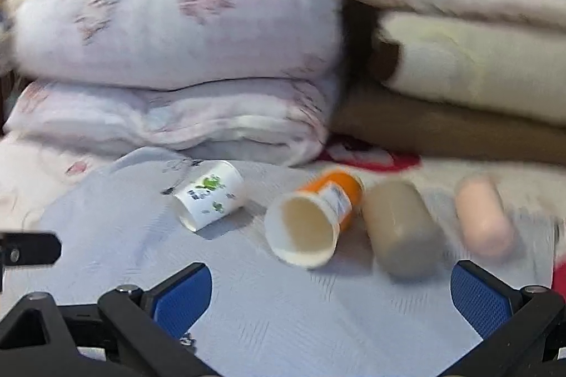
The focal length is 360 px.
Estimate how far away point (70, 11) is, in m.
0.497
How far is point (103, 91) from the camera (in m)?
0.584
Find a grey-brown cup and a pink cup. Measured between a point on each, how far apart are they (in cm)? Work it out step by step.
Grey-brown cup: pixel (402, 229), depth: about 34.2 cm
Pink cup: pixel (484, 215), depth: about 36.7 cm
Difference across the image: about 10.2 cm
Depth difference = 36.7 - 34.2 = 2.5 cm
Total distance = sqrt(difference across the image^2 + depth difference^2) = sqrt(10.2^2 + 2.5^2) = 10.5 cm
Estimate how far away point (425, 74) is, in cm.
56.8
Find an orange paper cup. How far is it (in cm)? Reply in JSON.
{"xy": [313, 215], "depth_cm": 37.6}
